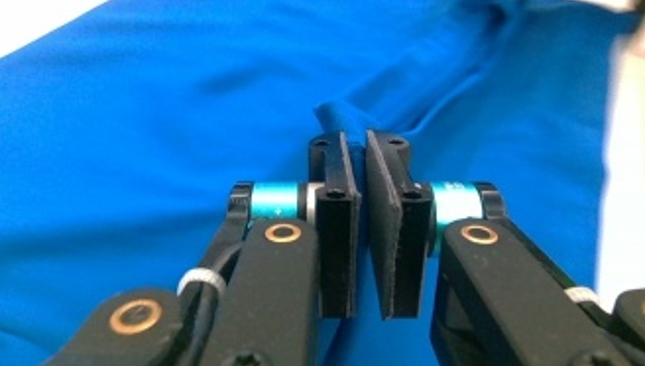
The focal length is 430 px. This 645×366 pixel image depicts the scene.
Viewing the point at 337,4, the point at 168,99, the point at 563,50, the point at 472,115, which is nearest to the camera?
the point at 168,99

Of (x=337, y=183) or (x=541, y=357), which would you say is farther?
(x=337, y=183)

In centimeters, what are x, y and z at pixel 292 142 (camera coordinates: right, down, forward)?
(-1.2, -1.6, 17.0)

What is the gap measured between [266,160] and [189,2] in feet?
0.31

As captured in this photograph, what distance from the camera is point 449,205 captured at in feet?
0.28

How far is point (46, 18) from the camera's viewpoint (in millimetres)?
185

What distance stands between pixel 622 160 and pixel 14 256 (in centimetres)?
24.9

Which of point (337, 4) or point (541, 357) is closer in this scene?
point (541, 357)

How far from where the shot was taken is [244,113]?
0.17m

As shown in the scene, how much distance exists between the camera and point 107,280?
115mm

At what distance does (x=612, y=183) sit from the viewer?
197mm

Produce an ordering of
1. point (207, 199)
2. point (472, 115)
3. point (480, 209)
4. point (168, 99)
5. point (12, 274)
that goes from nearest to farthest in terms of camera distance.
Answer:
1. point (480, 209)
2. point (12, 274)
3. point (207, 199)
4. point (168, 99)
5. point (472, 115)

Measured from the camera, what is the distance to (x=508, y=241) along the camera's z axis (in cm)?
7.2

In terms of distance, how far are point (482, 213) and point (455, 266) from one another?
2.2 cm

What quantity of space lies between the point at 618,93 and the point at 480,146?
0.12 m

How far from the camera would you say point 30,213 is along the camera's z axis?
12.0 cm

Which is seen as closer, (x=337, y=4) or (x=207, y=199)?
(x=207, y=199)

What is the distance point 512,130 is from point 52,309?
0.18m

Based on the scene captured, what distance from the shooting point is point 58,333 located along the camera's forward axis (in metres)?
0.10

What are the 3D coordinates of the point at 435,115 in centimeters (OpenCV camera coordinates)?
(4.9, -3.0, 18.6)

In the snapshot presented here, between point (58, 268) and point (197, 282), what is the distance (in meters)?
0.07

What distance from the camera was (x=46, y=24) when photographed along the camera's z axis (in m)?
0.18

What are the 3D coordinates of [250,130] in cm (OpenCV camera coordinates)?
(-2.9, -2.1, 16.9)
